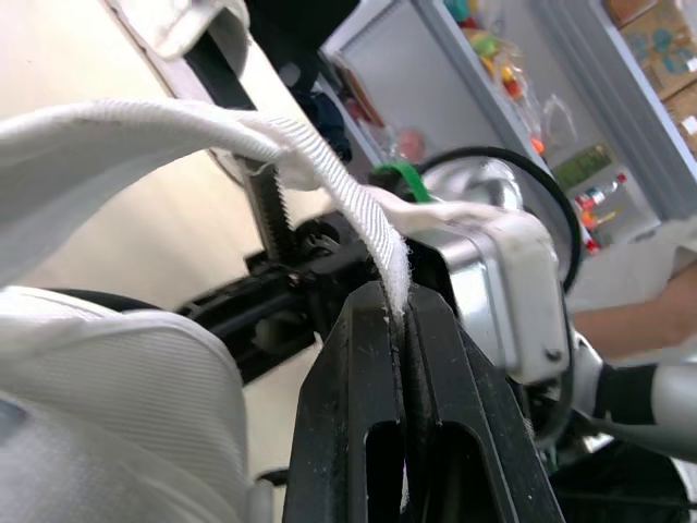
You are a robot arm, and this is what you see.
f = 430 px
> Depth to the spot at pixel (x=277, y=298), please. Round it.
About 14 centimetres.
> Which has the larger depth value, the spot at pixel (x=586, y=426) or the spot at pixel (x=164, y=260)?
The spot at pixel (x=586, y=426).
> Which one is closer to the lens, the spot at pixel (x=173, y=359) or the spot at pixel (x=69, y=204), in this image?
The spot at pixel (x=69, y=204).
> dist the spot at pixel (x=407, y=296) to the spot at pixel (x=130, y=377)? Round it.
About 7 centimetres.
> What distance is the spot at pixel (x=407, y=296) from the camera at? Round it.
About 9 centimetres.
> Say whether the spot at pixel (x=130, y=377) is located less than 4 centimetres from the camera that shot this. Answer yes or no.
No.
